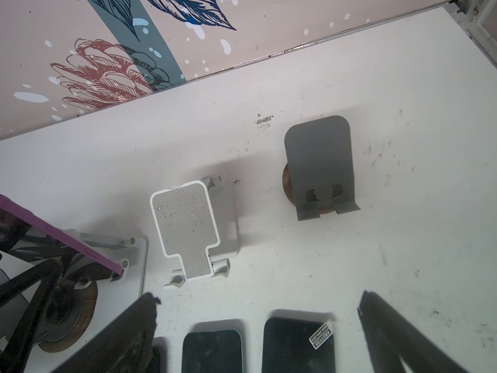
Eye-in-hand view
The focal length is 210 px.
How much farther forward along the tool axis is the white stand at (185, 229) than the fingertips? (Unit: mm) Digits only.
117

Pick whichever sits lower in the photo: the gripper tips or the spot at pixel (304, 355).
The spot at pixel (304, 355)

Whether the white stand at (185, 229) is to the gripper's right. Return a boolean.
False

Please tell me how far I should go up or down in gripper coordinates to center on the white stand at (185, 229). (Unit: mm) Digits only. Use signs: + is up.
-53

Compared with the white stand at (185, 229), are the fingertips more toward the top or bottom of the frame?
Bottom

